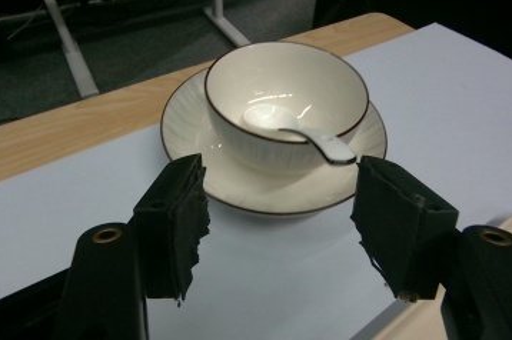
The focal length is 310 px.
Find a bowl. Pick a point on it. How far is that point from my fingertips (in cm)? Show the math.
Where the fingertips would meet: pixel (278, 189), depth ≈ 11.4 cm
Bowl: pixel (283, 76), depth ≈ 26.1 cm
Ahead = object depth − fingertip depth = 26.1 − 11.4 = 14.7 cm
Right of the fingertips ≈ 1.7 cm
Down from the fingertips ≈ -8.5 cm
Straight-line distance = √(ahead² + right² + down²) = √(14.7² + 1.7² + (-8.5)²) = 17.1 cm
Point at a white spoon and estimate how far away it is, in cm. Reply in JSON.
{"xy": [271, 117], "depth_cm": 25.9}
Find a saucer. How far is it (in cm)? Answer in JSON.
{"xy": [259, 192], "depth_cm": 23.6}
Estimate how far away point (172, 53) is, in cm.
150.4
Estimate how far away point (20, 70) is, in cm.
137.8
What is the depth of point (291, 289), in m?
0.201
